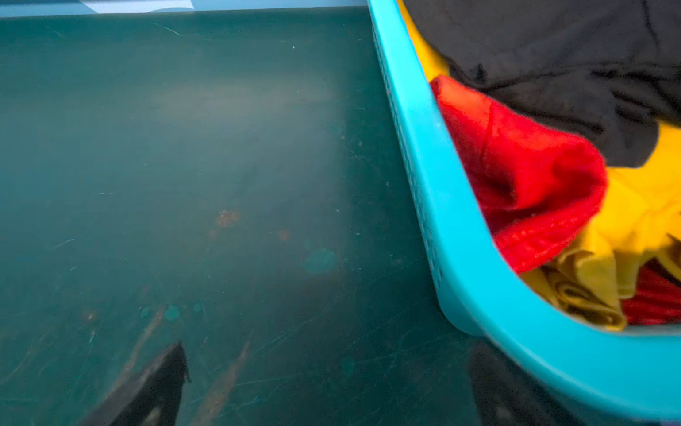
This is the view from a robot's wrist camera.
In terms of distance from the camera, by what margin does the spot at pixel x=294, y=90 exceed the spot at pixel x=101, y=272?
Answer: 0.101 m
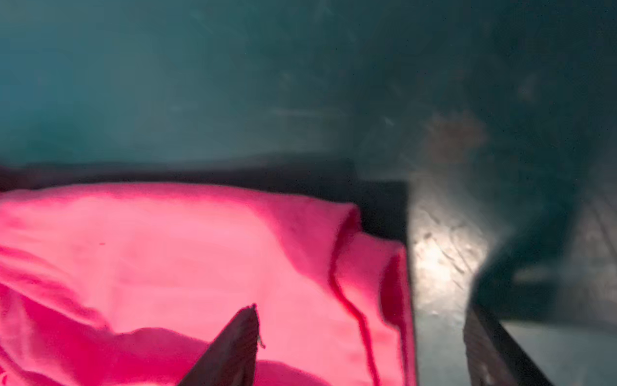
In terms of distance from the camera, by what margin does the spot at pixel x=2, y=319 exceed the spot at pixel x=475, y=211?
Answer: 0.150 m
